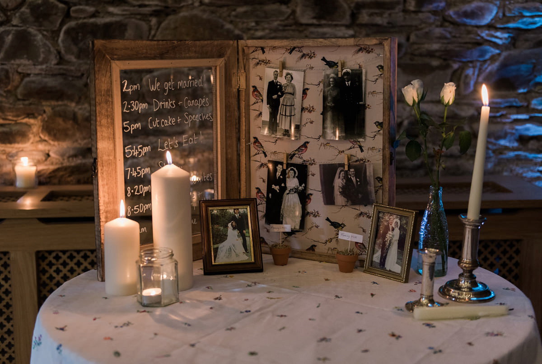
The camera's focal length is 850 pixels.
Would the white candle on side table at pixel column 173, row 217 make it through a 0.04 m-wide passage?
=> No.
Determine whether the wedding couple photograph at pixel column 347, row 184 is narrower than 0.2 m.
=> Yes.
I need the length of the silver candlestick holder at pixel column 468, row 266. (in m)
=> 0.16
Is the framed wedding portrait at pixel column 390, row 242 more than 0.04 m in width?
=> Yes.
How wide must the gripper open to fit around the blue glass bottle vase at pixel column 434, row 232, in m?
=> 0.06
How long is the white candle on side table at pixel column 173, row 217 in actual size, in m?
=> 0.28
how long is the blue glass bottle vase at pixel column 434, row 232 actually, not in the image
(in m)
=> 0.19
